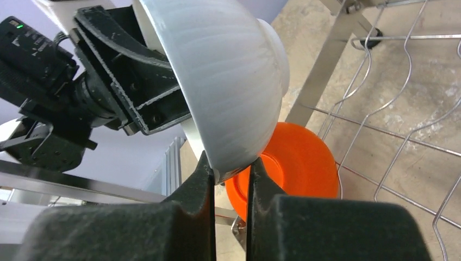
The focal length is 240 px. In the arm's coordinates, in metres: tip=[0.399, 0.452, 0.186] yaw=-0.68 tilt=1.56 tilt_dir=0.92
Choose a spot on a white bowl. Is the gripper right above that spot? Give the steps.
White bowl: at (223, 46)
Spot straight below the gripper: (313, 190)
Offset right in the image ~ 0.056 m (as if seen from straight overhead; perspective puts the point's pixel left of the landing spot)
Offset up in the image ~ 0.008 m
Image right, in the arm's axes = (cos(yaw), sin(yaw)) = (cos(-0.68), sin(-0.68)) = (0.778, -0.629)
Image up, in the arm's axes = (-sin(yaw), cos(yaw)) = (0.629, 0.778)
Move = offset right * image right + offset up * image up = 0.056 * (0.778, -0.629) + 0.008 * (0.629, 0.778) = (0.049, -0.029) m
New position = tip + move = (0.399, 0.452) + (0.049, -0.029) = (0.448, 0.423) m
Length of the move = sqrt(0.049**2 + (-0.029)**2) = 0.057 m
Lined up (within 0.02 m)? 0.057 >= 0.02, so no
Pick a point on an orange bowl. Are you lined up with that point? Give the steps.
Orange bowl: at (298, 160)
Spot straight below the gripper: (313, 190)
Offset right in the image ~ 0.000 m
Offset up in the image ~ 0.024 m
Image right, in the arm's axes = (cos(yaw), sin(yaw)) = (cos(-0.68), sin(-0.68)) = (0.778, -0.629)
Image up, in the arm's axes = (-sin(yaw), cos(yaw)) = (0.629, 0.778)
Move = offset right * image right + offset up * image up = 0.000 * (0.778, -0.629) + 0.024 * (0.629, 0.778) = (0.015, 0.019) m
New position = tip + move = (0.399, 0.452) + (0.015, 0.019) = (0.414, 0.471) m
Length of the move = sqrt(0.015**2 + 0.019**2) = 0.024 m
Lined up (within 0.02 m)? 0.024 >= 0.02, so no
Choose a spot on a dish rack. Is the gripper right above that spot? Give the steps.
Dish rack: at (407, 142)
Spot straight below the gripper: (313, 190)
Offset right in the image ~ 0.060 m
Offset up in the image ~ 0.047 m
Image right, in the arm's axes = (cos(yaw), sin(yaw)) = (cos(-0.68), sin(-0.68)) = (0.778, -0.629)
Image up, in the arm's axes = (-sin(yaw), cos(yaw)) = (0.629, 0.778)
Move = offset right * image right + offset up * image up = 0.060 * (0.778, -0.629) + 0.047 * (0.629, 0.778) = (0.076, -0.001) m
New position = tip + move = (0.399, 0.452) + (0.076, -0.001) = (0.475, 0.451) m
Length of the move = sqrt(0.076**2 + (-0.001)**2) = 0.076 m
Lined up (within 0.02 m)? 0.076 >= 0.02, so no
